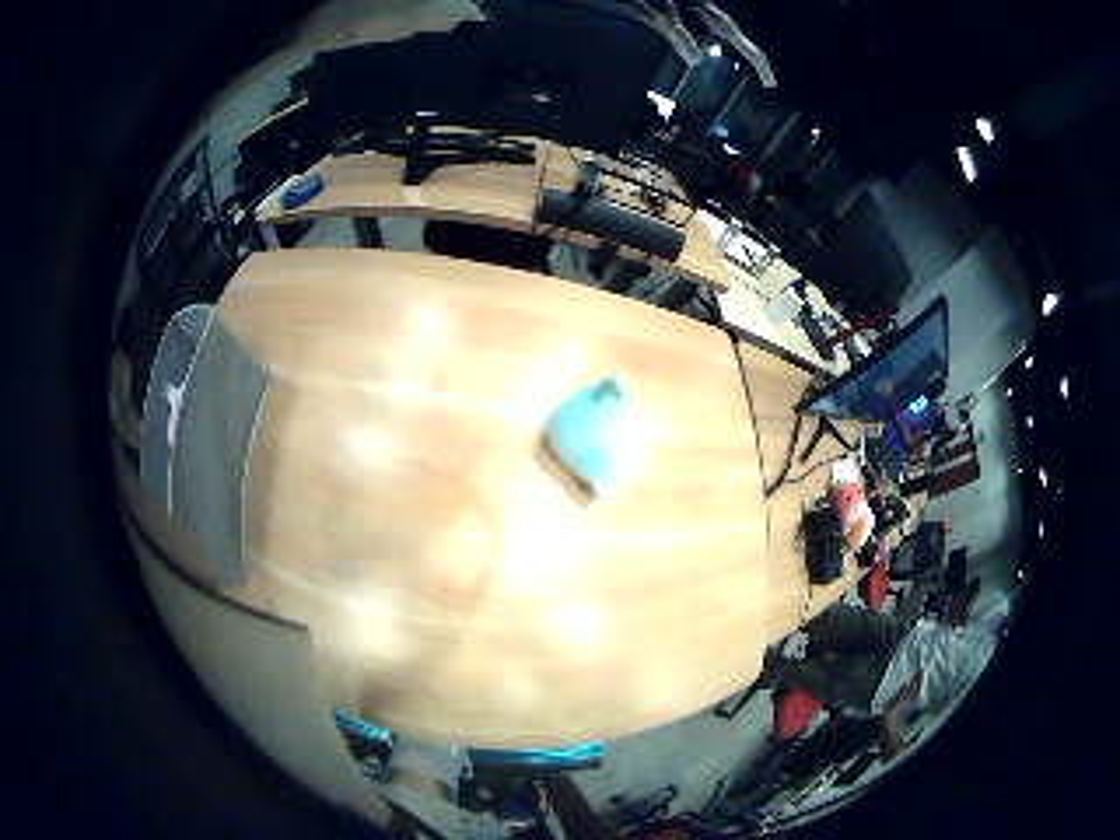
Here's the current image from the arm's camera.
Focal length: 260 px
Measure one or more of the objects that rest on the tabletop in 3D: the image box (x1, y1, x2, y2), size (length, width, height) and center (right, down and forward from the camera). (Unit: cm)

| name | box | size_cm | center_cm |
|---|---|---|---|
| light blue object | [546, 378, 634, 497] | [11.9, 8.2, 9.1] | [2.4, 2.6, 30.7] |

